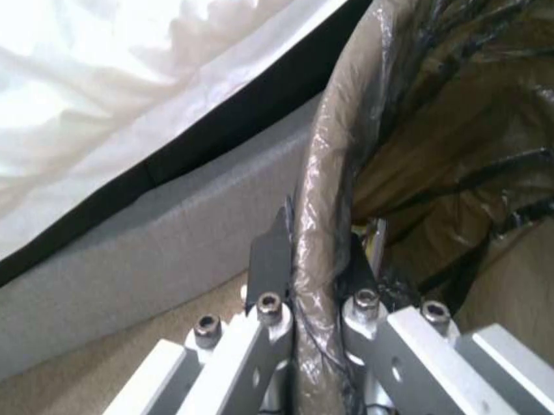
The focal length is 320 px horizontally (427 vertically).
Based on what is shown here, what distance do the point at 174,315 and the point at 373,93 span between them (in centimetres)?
50.0

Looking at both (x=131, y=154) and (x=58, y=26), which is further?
(x=131, y=154)

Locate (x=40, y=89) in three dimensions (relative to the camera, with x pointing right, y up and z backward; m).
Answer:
(-0.190, 0.071, -0.252)

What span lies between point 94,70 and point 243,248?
0.303 metres

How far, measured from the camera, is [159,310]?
528 millimetres

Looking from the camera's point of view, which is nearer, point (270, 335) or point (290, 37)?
point (270, 335)

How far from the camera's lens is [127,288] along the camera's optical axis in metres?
0.477

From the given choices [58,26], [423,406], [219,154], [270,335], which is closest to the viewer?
[423,406]

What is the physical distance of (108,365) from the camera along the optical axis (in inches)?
20.29

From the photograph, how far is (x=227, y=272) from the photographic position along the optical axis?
1.745ft

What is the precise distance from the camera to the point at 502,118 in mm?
181

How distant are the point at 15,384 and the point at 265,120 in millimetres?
518

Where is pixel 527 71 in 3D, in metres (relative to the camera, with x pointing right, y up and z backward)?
(0.127, 0.052, -0.164)

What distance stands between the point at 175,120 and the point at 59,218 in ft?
0.452

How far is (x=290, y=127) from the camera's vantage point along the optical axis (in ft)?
1.562

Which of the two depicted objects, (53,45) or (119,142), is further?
(119,142)

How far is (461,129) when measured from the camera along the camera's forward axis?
0.184m

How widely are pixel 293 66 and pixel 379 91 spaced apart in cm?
31.4

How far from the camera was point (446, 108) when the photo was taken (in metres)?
0.174

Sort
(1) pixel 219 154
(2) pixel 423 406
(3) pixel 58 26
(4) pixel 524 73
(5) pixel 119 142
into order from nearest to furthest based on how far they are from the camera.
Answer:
1. (2) pixel 423 406
2. (4) pixel 524 73
3. (3) pixel 58 26
4. (5) pixel 119 142
5. (1) pixel 219 154

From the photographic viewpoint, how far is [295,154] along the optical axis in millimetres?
476

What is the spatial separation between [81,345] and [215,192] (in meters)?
0.322

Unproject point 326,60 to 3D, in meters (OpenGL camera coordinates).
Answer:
(0.069, 0.154, -0.449)
